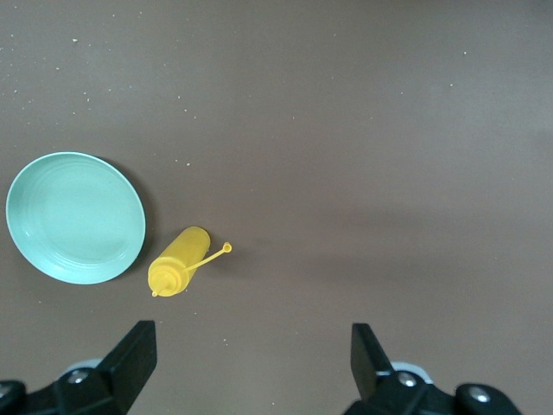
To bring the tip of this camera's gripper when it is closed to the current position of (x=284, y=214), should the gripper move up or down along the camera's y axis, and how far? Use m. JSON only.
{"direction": "up", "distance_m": 0.051}

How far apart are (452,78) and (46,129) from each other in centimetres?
58.2

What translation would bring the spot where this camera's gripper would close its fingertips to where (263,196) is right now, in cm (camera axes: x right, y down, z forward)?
(-1.2, -7.8, 33.4)

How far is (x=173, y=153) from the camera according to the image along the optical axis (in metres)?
0.485

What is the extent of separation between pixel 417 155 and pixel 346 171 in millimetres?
107

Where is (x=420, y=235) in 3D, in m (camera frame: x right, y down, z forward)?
(0.217, 0.041, 0.514)

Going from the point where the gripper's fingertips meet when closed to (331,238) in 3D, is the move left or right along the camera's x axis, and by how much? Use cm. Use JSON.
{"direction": "right", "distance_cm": 9.0}

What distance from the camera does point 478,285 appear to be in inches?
20.98

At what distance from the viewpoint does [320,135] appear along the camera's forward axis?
0.479 meters

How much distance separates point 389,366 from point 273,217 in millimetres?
395

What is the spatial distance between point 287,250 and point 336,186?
0.123 meters

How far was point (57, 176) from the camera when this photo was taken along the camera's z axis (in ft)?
1.589

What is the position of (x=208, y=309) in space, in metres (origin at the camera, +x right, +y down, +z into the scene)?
(-0.114, 0.163, 0.541)

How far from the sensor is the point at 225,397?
57.7 cm

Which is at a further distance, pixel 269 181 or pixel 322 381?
pixel 322 381

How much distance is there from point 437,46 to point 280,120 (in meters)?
0.238

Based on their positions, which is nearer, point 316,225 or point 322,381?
point 316,225

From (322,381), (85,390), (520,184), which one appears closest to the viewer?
(85,390)

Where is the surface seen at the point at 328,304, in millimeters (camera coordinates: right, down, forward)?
(80, 154, 538)

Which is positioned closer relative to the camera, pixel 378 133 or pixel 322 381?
pixel 378 133

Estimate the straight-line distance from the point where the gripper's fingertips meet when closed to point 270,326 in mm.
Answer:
405

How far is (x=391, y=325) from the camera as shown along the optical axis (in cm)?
54.8

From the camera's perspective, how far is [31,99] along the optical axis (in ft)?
1.538

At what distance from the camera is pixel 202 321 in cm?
54.5

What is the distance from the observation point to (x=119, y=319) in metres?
0.544

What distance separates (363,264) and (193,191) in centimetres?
28.4

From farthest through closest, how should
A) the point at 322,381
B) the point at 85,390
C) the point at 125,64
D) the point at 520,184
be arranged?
the point at 322,381
the point at 520,184
the point at 125,64
the point at 85,390
